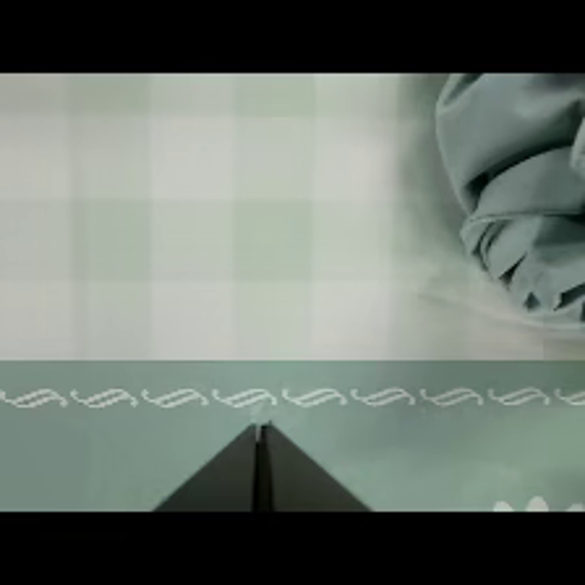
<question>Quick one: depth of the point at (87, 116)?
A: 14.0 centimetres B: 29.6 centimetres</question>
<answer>B</answer>
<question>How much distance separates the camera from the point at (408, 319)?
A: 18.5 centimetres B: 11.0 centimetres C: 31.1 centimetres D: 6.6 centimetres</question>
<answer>C</answer>
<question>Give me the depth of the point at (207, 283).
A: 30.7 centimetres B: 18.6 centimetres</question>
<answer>A</answer>
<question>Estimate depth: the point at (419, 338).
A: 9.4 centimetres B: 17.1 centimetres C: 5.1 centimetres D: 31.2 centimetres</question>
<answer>D</answer>
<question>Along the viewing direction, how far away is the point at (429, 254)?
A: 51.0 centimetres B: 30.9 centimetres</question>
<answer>B</answer>
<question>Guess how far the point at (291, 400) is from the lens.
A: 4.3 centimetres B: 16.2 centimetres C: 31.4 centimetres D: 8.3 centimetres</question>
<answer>C</answer>
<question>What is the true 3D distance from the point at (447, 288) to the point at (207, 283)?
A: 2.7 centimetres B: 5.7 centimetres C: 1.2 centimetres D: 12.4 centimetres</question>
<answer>D</answer>
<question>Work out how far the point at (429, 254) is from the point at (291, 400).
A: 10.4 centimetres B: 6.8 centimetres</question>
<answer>A</answer>
